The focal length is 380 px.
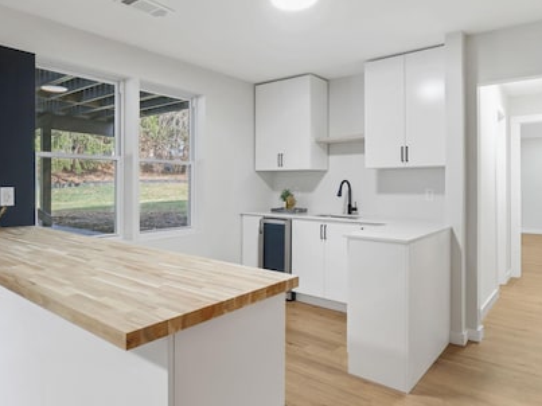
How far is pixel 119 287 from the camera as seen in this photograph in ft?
3.74

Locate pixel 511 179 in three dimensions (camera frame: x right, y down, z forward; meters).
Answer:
(3.19, -0.32, 5.21)

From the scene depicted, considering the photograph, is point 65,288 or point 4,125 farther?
point 4,125

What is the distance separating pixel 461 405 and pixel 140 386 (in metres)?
2.08

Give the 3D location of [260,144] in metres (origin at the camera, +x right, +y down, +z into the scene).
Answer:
(-0.14, -0.72, 4.64)

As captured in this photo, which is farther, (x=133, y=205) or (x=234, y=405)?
(x=133, y=205)

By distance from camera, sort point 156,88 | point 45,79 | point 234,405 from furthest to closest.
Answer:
point 156,88 > point 45,79 > point 234,405

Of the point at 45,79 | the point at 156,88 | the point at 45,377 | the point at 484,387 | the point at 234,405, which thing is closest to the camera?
the point at 234,405

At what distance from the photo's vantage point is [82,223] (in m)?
3.29

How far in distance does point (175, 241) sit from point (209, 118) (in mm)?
1368

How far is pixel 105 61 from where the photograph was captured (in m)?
3.13

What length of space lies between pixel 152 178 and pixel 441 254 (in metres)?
2.69

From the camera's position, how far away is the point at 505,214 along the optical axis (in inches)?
193

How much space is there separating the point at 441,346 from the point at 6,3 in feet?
13.2

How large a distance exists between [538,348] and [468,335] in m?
0.48

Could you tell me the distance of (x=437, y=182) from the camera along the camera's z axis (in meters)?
3.81

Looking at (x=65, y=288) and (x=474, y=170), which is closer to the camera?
(x=65, y=288)

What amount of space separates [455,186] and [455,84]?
2.75 feet

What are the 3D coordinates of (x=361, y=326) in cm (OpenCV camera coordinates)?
(60, 82, 262)

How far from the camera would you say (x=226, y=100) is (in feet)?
14.2

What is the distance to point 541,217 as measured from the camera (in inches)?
372

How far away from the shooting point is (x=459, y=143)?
10.4 ft

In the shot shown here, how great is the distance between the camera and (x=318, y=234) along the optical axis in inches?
157
